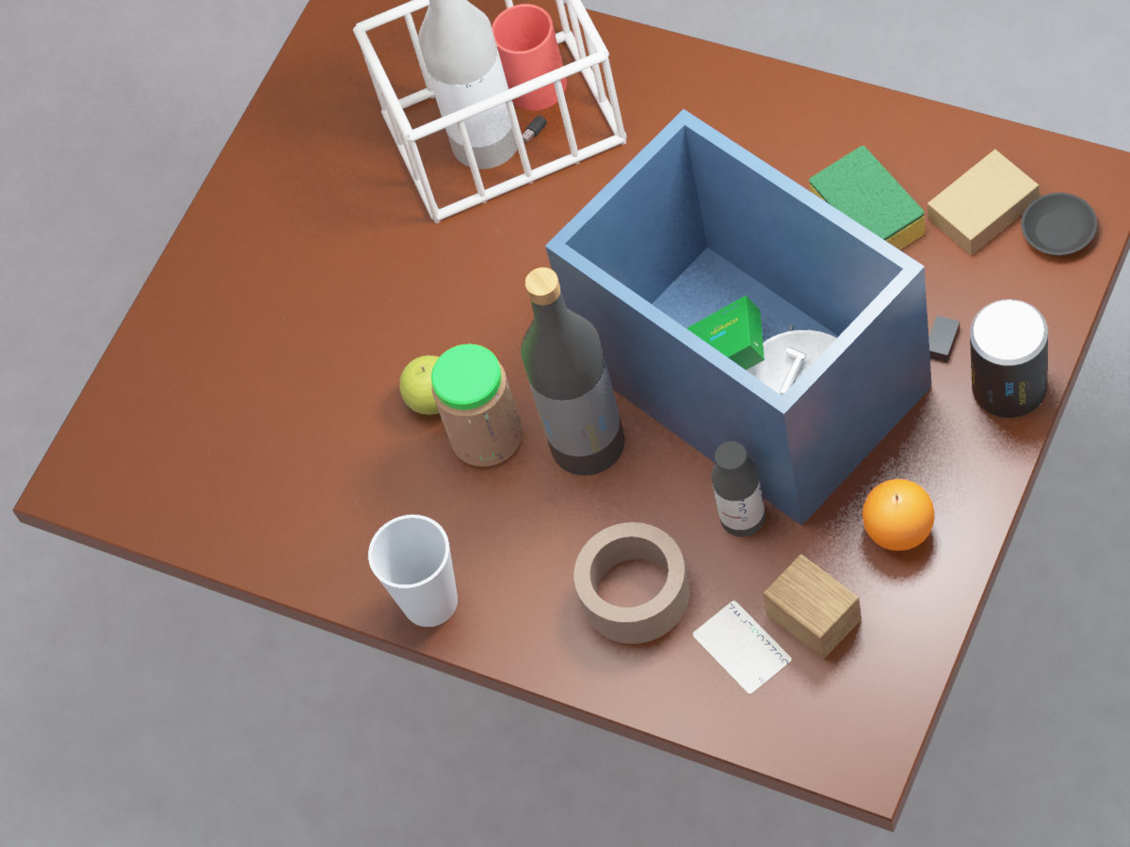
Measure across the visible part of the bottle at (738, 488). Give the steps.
Real size ≈ 4.3 cm
Edge pixels: (715, 493), (759, 485)
Size in the image = sqrt((759 - 715)^2 + (493 - 485)^2) = 45 px
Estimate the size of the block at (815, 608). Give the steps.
Real size ≈ 8.2 cm
Edge pixels: (777, 579), (846, 632)
Size in the image = sqrt((846 - 777)^2 + (632 - 579)^2) = 87 px
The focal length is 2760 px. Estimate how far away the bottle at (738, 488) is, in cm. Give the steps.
Depth = focal length * real size / size in the image = 2760 * 4.3 / 45 = 263.7 cm
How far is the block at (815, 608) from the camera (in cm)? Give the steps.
Depth = focal length * real size / size in the image = 2760 * 8.2 / 87 = 260.1 cm
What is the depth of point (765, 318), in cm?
281.1
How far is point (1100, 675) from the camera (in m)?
3.342
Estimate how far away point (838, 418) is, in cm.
260.8
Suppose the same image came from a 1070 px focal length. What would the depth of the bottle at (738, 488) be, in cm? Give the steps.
Depth = focal length * real size / size in the image = 1070 * 4.3 / 45 = 102.2 cm
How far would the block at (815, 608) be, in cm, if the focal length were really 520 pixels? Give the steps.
Depth = focal length * real size / size in the image = 520 * 8.2 / 87 = 49.0 cm
